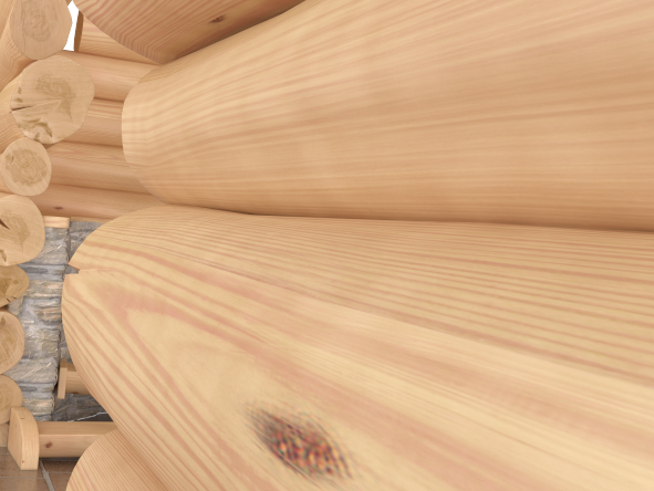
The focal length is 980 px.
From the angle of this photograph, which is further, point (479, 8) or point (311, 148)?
point (311, 148)

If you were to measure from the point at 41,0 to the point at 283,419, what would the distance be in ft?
16.0

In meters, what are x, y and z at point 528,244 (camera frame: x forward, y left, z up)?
(0.72, -0.14, 0.00)

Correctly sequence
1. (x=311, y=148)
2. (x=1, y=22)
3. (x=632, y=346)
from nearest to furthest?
(x=632, y=346) → (x=311, y=148) → (x=1, y=22)

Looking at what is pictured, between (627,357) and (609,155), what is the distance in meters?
0.22

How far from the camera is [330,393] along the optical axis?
72cm

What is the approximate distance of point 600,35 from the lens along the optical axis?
631 mm

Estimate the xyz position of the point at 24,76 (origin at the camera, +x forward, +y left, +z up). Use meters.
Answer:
(5.65, 1.78, 1.00)

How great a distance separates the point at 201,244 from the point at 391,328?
1.96 ft

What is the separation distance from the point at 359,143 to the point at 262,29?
446 millimetres

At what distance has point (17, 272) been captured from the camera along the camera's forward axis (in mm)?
6113

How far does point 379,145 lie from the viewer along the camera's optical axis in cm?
99

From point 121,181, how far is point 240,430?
6.90m

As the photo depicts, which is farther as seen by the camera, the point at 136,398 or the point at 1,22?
the point at 1,22

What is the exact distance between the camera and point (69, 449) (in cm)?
591

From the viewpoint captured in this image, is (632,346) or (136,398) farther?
(136,398)

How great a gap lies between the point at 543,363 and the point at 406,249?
298 millimetres

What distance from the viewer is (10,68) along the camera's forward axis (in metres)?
6.44

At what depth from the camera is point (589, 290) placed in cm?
58

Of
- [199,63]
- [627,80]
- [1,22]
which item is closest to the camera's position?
[627,80]

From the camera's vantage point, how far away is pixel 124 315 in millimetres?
1419

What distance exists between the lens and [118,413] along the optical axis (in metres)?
1.35

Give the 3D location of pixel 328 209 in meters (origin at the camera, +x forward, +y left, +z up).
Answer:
(1.21, 0.00, 0.04)
